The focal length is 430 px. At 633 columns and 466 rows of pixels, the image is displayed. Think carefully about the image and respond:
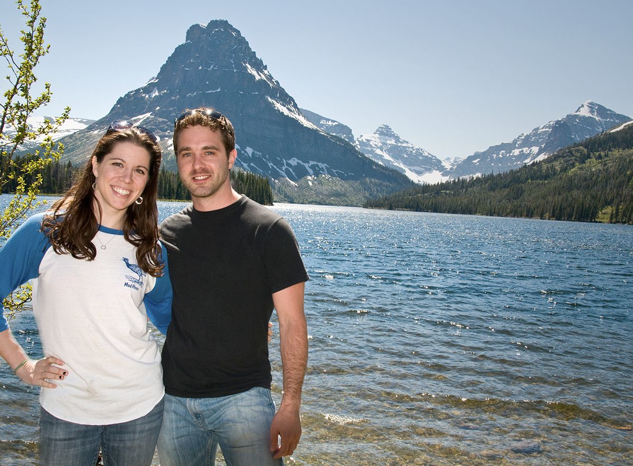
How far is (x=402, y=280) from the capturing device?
33219mm

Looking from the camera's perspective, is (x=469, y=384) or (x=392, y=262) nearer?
(x=469, y=384)

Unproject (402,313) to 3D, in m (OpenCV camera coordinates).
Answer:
(4.30, 4.06, 21.38)

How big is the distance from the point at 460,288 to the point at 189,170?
2933 centimetres

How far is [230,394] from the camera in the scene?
3865 mm

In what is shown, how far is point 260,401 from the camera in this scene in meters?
3.86

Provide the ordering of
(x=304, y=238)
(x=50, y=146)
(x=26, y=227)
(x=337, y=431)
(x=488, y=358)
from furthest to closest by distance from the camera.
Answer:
(x=304, y=238) → (x=488, y=358) → (x=337, y=431) → (x=50, y=146) → (x=26, y=227)

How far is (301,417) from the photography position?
941 centimetres

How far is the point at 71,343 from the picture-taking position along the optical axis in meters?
3.44

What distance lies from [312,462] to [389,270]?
3123 centimetres

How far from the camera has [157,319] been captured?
4277mm

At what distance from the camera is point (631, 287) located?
1422 inches

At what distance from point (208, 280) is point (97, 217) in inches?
43.6

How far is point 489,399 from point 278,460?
937 cm

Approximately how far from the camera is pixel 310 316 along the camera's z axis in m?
19.6

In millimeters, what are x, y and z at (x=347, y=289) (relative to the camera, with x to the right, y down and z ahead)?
(2013, 3664, 27812)

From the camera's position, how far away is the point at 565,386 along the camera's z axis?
42.1ft

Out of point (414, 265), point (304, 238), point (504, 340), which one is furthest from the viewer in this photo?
point (304, 238)

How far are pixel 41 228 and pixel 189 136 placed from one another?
1.56 meters

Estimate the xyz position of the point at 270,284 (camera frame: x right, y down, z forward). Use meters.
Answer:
(-0.42, 0.48, 3.94)

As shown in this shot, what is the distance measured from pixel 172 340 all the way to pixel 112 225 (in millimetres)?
1215
